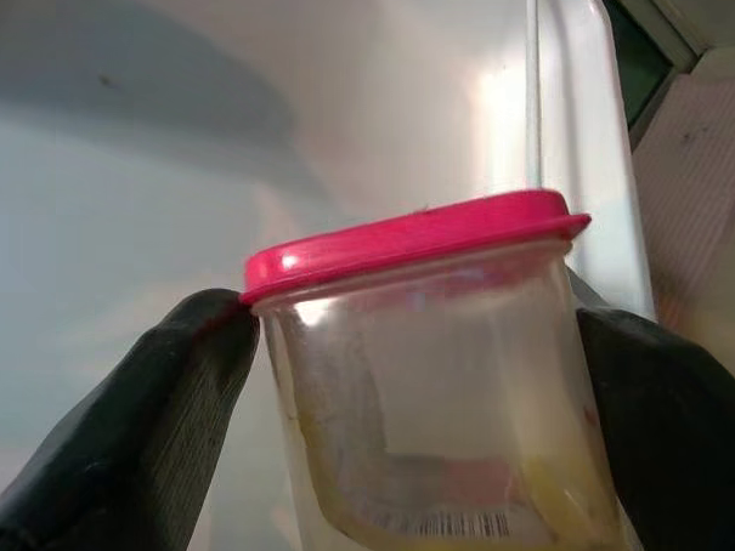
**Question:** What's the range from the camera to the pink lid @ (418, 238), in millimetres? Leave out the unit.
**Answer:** 76

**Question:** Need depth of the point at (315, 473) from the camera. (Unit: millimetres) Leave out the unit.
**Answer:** 90

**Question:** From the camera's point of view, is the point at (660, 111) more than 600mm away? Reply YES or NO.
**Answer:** YES

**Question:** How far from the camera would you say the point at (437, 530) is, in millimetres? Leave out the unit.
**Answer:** 85

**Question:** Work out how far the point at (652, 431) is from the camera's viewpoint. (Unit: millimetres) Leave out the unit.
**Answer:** 71

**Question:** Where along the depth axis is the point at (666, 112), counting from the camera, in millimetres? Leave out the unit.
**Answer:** 869

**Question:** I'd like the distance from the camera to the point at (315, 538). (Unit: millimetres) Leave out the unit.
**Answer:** 91

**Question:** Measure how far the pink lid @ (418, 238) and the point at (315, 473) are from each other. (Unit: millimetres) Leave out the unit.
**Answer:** 47

